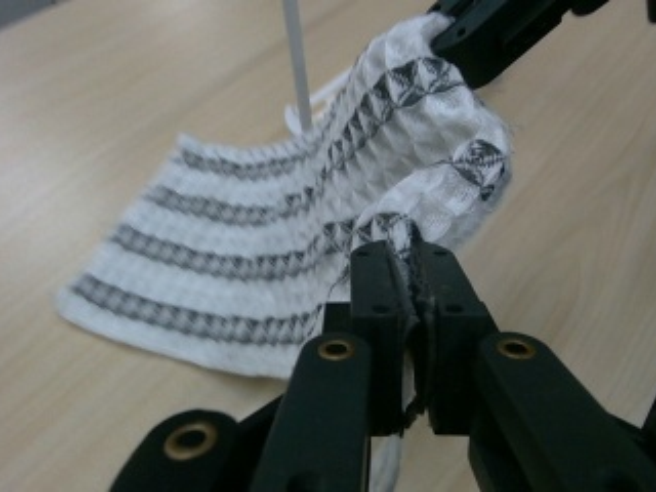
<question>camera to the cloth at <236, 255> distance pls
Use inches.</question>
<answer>10.2 inches.</answer>
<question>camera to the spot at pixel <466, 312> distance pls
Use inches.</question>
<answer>2.9 inches.</answer>
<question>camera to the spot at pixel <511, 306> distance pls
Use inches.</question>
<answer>8.8 inches.</answer>
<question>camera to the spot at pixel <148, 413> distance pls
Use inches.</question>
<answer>8.4 inches.</answer>
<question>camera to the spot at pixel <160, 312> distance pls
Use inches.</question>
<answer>9.6 inches.</answer>
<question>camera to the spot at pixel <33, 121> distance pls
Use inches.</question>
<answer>14.0 inches.</answer>
